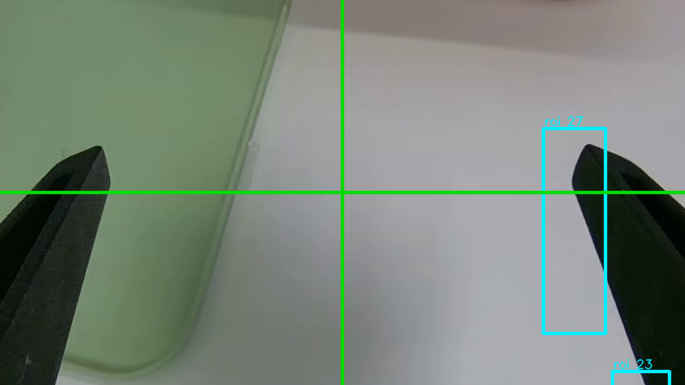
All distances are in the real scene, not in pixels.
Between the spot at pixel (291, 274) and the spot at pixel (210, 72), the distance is 14 centimetres.
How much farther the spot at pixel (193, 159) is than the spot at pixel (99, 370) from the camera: 5 centimetres.
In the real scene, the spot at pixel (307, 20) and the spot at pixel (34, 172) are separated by 19 centimetres, point to point.
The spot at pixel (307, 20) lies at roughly 38 centimetres from the camera.
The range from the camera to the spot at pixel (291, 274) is 31 centimetres.
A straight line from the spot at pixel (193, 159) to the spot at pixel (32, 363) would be 26 centimetres long.
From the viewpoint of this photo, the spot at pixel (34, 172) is 33 centimetres away.
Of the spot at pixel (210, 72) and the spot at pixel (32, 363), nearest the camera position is the spot at pixel (32, 363).
